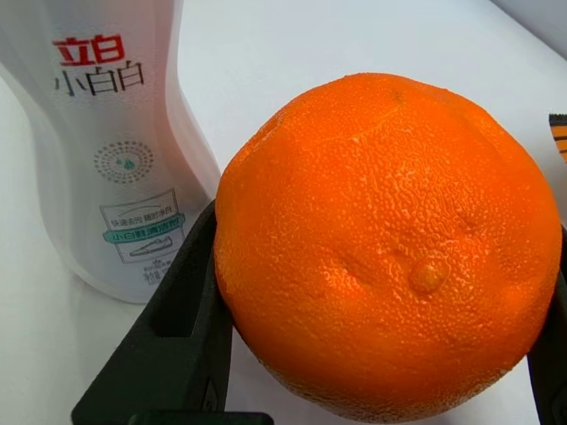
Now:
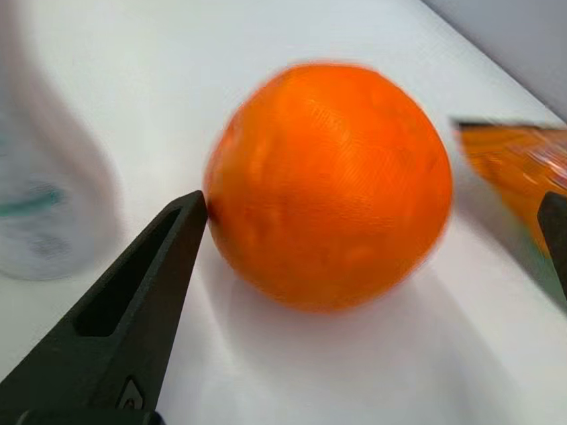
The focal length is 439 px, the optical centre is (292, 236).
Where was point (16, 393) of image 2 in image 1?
on the gripper
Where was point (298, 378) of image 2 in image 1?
hidden
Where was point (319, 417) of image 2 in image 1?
hidden
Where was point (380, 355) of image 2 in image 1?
hidden
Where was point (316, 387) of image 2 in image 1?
hidden
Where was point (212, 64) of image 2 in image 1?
[248, 54]
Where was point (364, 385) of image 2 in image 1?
hidden
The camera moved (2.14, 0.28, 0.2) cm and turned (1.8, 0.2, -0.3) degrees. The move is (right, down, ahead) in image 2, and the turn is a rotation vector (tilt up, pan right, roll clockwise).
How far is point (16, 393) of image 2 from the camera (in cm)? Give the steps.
In image 1: it moves with the camera, so can't triangulate
Depth ≈ 6.7 cm
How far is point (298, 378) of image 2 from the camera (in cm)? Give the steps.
In image 1: hidden, so can't triangulate
Depth ≈ 16.1 cm
